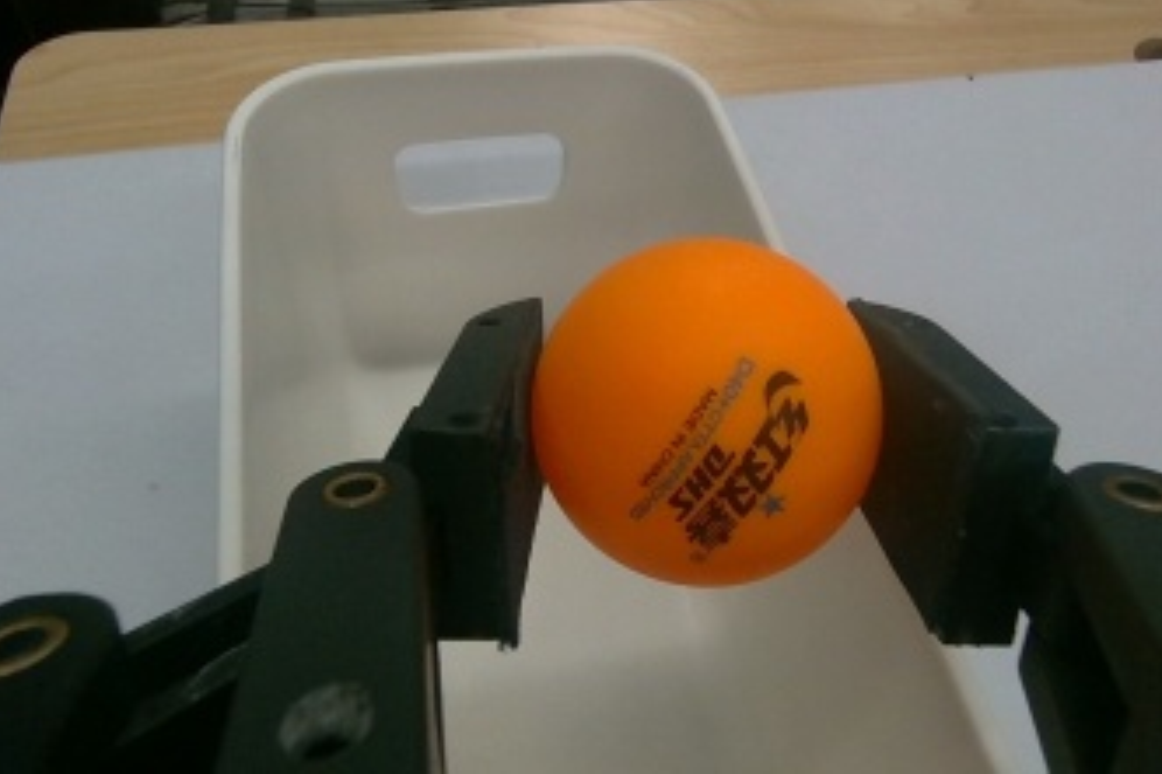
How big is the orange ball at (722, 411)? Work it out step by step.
Physical size ≈ 4.1 cm
Edges: (533, 411), (880, 411)
Size in the image = 880 - 533 = 347 px
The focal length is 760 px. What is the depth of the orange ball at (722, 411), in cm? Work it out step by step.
Depth = focal length × physical size / size in the image = 760 × 4.1 / 347 = 9.0 cm
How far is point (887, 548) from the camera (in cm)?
9.1
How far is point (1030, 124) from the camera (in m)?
0.33
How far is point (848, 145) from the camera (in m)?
0.31
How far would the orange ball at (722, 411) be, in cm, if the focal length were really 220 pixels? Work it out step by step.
Depth = focal length × physical size / size in the image = 220 × 4.1 / 347 = 2.6 cm
